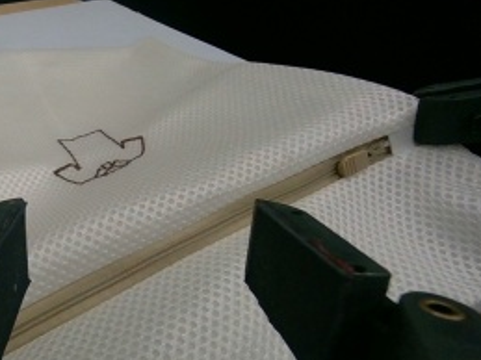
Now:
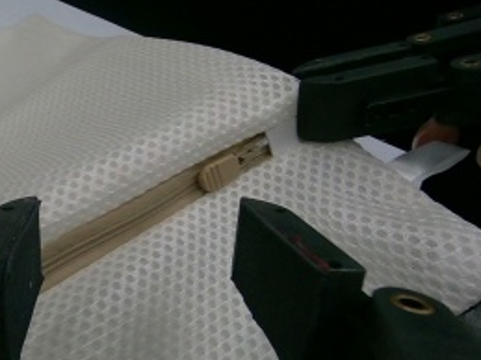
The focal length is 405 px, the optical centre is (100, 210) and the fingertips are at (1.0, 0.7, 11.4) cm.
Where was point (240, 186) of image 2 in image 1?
[368, 174]
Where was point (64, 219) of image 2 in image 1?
[233, 191]
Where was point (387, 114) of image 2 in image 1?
out of view
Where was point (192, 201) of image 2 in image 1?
[332, 182]
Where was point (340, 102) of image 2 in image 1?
[452, 115]
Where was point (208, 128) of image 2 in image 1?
[341, 133]
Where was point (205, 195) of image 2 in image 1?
[342, 178]
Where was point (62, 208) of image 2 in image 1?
[233, 182]
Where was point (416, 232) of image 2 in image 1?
out of view
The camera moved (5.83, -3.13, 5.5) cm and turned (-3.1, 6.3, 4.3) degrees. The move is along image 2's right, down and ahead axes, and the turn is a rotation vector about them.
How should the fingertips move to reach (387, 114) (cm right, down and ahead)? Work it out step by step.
Match in image 1: out of view, so can't triangulate
Depth ≈ 13.7 cm
Right of the camera = (x − centre x) × depth / focal length = (387 − 100) × 13.7 / 405 = 9.7 cm
Down from the camera = (y − centre y) × depth / focal length = (114 − 210) × 13.7 / 405 = -3.2 cm
From the fingertips = (right, down, depth) − fingertips = (9.7, -3.2, 13.7) − (1.0, 0.7, 11.4) = (8.7, -3.9, 2.3) cm
Between the fingers? no
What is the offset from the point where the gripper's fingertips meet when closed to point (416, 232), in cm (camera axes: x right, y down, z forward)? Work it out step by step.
Match in image 1: out of view, so can't triangulate
Depth ≈ 10.9 cm
Right of the camera = (x − centre x) × depth / focal length = (416 − 100) × 10.9 / 405 = 8.5 cm
Down from the camera = (y − centre y) × depth / focal length = (232 − 210) × 10.9 / 405 = 0.6 cm
From the fingertips = (right, down, depth) − fingertips = (8.5, 0.6, 10.9) − (1.0, 0.7, 11.4) = (7.5, -0.1, -0.5) cm
Between the fingers? no
